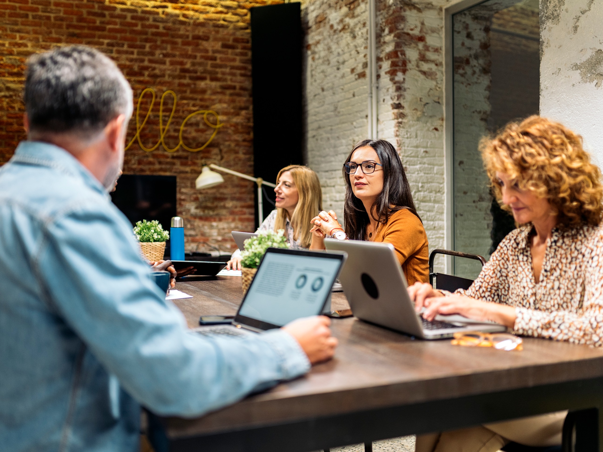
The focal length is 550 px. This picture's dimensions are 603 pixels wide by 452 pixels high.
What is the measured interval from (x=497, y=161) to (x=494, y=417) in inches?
28.0

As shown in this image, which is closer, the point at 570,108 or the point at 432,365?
the point at 432,365

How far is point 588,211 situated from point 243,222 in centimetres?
469

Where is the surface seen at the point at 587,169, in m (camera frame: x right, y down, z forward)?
(0.74, -0.15, 1.43)

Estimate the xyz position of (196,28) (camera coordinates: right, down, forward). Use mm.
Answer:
(-1080, -2040, 5702)

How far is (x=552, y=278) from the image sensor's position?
4.79 feet

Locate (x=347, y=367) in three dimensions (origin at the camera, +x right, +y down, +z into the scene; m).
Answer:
(0.09, 0.26, 1.03)

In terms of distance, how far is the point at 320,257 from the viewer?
48.9 inches

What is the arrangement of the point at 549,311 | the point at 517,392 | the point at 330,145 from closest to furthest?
the point at 517,392 < the point at 549,311 < the point at 330,145

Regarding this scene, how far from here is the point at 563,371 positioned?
1.08 metres

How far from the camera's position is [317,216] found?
2.56 metres

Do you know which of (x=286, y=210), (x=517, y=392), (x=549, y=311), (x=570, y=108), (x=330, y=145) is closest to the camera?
(x=517, y=392)

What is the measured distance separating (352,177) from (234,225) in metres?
3.36

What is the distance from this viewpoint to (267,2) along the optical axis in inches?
233

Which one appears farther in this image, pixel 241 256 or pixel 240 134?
pixel 240 134

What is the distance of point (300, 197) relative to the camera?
3574mm

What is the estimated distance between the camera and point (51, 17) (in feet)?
17.4

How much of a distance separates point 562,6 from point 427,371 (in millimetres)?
2764

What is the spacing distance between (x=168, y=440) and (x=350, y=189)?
79.9 inches

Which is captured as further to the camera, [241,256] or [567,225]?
[241,256]

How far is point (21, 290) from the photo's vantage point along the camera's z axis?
2.60ft

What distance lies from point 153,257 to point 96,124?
1649mm

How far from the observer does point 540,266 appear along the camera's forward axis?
154cm
